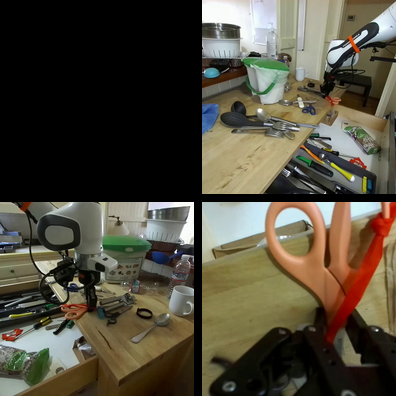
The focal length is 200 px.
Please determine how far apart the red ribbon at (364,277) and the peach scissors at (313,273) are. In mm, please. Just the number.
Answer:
38
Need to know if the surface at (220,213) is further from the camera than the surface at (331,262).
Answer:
yes
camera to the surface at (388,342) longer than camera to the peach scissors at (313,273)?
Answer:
no
